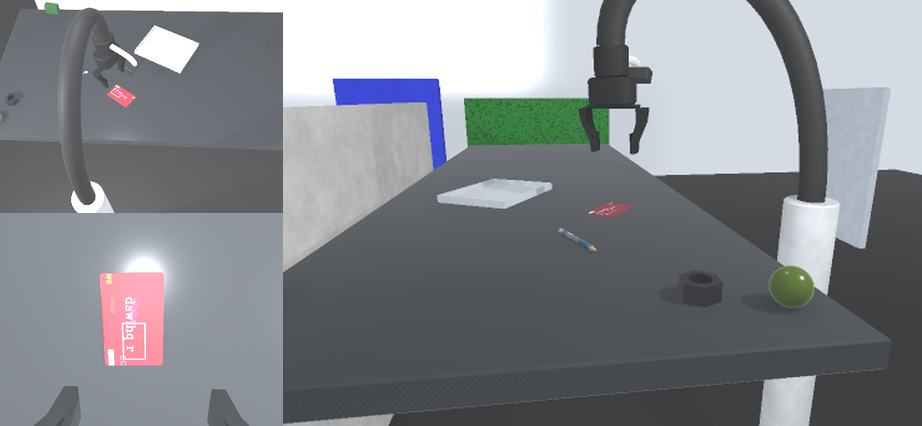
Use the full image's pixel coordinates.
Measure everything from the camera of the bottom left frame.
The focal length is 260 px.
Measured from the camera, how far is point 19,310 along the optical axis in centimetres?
23.1

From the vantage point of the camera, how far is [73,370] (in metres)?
0.25

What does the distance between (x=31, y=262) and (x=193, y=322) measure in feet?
0.48

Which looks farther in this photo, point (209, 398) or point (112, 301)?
point (209, 398)

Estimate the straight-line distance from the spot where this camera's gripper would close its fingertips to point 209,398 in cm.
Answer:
14.1

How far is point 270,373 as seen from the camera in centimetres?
24.6

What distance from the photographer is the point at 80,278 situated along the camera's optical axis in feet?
0.72

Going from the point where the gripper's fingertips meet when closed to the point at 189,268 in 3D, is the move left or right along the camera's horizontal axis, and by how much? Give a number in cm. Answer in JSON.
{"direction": "right", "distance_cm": 3.9}

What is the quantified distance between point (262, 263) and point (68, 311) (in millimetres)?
168

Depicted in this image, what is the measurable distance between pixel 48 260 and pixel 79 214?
45 mm

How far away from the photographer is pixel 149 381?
251 millimetres

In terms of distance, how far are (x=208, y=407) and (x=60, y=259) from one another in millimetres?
195

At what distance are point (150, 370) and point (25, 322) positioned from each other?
0.12 meters

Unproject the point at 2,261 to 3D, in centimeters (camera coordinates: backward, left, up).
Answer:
(-21.7, 11.5, 4.8)

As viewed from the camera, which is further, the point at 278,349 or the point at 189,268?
the point at 278,349

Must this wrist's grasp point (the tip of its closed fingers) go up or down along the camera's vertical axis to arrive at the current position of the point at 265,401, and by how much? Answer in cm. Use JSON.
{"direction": "down", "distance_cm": 3.7}

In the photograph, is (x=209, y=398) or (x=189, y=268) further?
(x=209, y=398)

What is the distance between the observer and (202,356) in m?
0.24

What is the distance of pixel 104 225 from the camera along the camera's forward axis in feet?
0.68

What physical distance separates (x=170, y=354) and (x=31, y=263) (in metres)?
0.14

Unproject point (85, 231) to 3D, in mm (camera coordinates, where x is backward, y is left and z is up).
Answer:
(-209, 45, 70)

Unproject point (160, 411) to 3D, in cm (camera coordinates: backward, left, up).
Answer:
(-26.2, -1.9, -9.1)

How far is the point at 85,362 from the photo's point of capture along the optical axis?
0.807 feet

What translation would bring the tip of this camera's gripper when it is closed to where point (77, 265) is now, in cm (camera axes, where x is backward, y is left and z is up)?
(-8.2, 5.4, 8.8)

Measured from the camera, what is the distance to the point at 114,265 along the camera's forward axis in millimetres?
217
